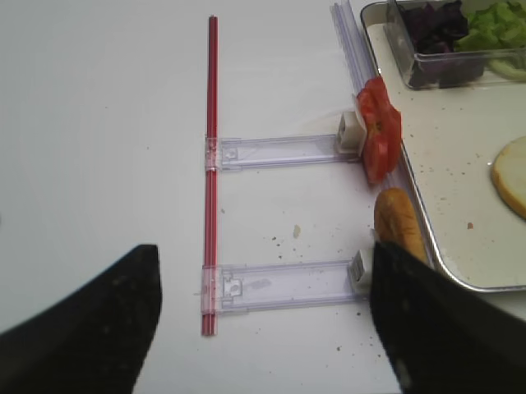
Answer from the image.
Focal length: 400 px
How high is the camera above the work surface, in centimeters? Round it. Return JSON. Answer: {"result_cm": 33}
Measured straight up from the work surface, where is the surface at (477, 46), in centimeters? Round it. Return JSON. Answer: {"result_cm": 3}
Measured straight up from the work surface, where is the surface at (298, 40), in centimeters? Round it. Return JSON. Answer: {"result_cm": 0}
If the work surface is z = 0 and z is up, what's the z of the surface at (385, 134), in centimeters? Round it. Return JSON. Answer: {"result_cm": 6}
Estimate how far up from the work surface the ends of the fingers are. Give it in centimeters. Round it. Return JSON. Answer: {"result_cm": 21}
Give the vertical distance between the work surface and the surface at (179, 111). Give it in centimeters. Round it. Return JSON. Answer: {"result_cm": 0}
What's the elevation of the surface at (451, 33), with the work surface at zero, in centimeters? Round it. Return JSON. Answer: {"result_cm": 2}
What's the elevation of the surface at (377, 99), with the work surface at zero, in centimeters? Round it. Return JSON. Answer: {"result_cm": 6}
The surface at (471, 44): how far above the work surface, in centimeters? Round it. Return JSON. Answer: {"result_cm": 3}
